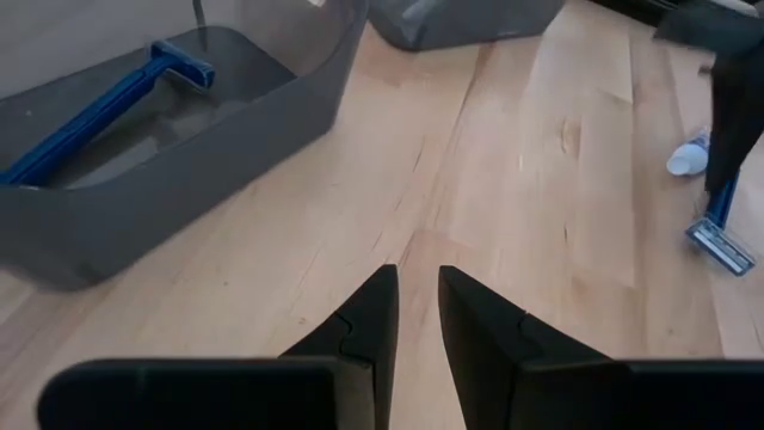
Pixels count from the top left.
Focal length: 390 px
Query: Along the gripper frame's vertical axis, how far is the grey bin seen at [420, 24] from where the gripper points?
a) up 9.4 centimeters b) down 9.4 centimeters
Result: a)
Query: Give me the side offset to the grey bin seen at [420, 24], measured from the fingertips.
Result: right 1.6 centimeters
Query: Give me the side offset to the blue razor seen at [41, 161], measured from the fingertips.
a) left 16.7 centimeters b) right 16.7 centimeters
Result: a)
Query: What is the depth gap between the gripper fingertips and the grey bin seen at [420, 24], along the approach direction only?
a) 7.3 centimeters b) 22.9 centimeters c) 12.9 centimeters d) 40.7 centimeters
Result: b)
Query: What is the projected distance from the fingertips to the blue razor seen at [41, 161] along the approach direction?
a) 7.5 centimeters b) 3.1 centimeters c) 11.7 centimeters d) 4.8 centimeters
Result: a)
